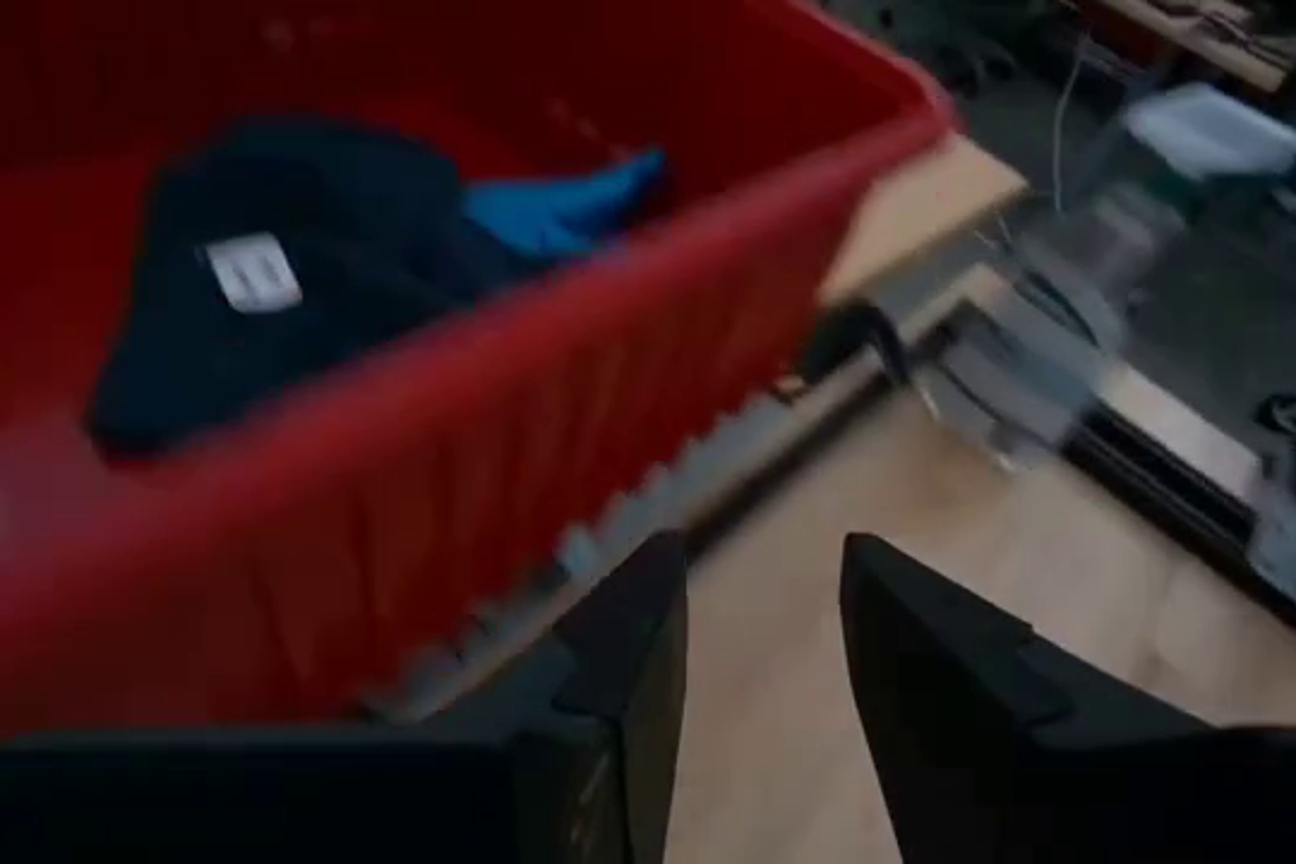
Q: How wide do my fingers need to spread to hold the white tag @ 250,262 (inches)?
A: Around 1.3 inches across.
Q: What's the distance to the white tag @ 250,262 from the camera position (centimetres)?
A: 39.5 centimetres from the camera.
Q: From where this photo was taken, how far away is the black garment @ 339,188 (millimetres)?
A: 428 millimetres.
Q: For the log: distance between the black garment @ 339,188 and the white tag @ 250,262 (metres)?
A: 0.066 metres or so.
